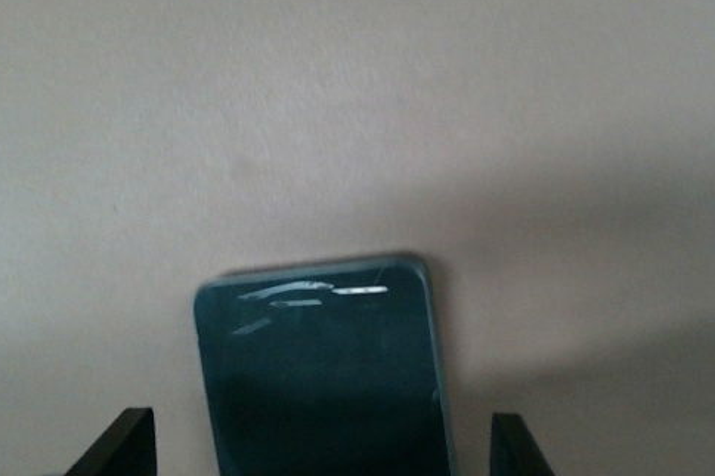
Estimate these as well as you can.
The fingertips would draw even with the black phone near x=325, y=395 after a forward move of 0.9 centimetres.
